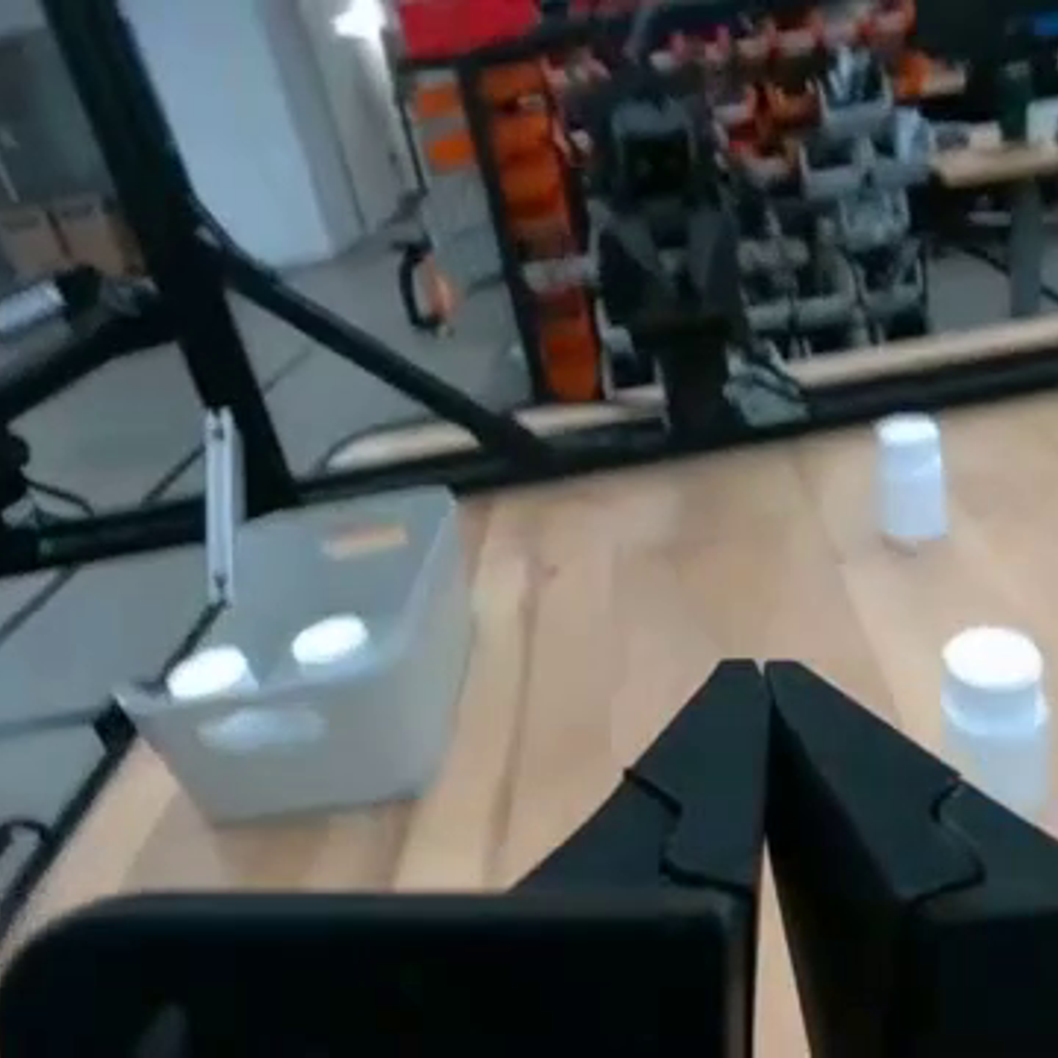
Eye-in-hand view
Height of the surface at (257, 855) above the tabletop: 0.0 inches
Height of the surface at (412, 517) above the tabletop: 2.9 inches
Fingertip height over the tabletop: 9.5 inches
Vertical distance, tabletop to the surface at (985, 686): 2.8 inches
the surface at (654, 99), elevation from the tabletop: 10.7 inches
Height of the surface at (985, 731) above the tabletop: 2.0 inches
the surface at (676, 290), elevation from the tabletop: 6.8 inches
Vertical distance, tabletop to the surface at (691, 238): 7.8 inches
